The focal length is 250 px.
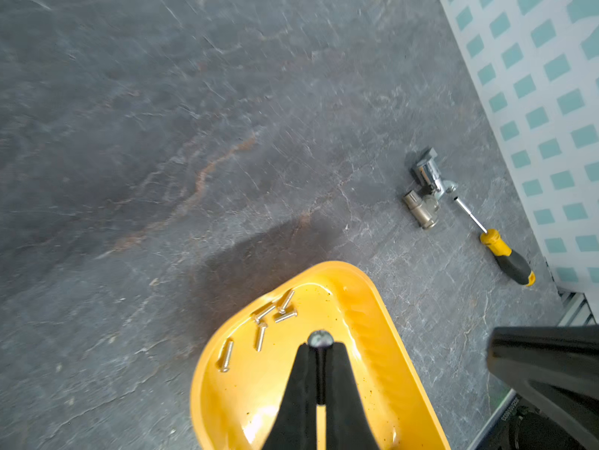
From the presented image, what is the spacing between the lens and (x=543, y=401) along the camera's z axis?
4.32 inches

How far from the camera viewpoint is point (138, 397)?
213mm

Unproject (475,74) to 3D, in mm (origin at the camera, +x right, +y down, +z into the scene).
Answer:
(386, -307, 513)

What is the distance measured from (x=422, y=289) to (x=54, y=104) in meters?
0.426

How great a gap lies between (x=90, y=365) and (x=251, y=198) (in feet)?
0.589

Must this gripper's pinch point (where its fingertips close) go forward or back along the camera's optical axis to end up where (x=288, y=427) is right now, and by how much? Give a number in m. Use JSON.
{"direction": "back", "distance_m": 0.035}

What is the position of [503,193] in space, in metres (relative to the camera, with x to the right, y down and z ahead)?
(0.375, -0.055, 0.431)

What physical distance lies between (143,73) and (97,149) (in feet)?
0.270

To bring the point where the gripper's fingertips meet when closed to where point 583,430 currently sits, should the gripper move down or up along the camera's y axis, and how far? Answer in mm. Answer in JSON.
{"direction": "down", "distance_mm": 36}

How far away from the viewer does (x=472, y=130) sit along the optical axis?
0.428m

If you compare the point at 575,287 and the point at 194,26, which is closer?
the point at 194,26

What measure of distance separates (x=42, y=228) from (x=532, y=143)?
0.727 m

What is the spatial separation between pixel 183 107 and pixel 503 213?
1.695ft

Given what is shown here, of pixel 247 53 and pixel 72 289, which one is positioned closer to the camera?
pixel 72 289

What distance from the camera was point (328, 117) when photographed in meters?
0.321

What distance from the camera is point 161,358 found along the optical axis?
22.2cm

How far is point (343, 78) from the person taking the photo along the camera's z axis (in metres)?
0.341

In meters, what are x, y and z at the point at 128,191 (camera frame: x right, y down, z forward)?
(-0.150, -0.029, 0.233)

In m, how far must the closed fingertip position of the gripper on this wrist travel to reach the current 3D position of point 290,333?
0.171

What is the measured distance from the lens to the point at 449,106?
416 millimetres

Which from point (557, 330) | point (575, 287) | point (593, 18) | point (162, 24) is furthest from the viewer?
point (575, 287)

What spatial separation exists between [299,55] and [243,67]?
0.263 feet

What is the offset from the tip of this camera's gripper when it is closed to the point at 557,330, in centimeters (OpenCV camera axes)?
(11.1, -0.3, 1.1)

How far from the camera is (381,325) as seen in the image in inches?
9.25

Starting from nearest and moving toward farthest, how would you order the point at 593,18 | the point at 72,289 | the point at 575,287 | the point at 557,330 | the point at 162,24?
1. the point at 557,330
2. the point at 72,289
3. the point at 162,24
4. the point at 593,18
5. the point at 575,287

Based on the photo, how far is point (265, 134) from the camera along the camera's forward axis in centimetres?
28.7

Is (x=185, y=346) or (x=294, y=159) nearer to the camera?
(x=185, y=346)
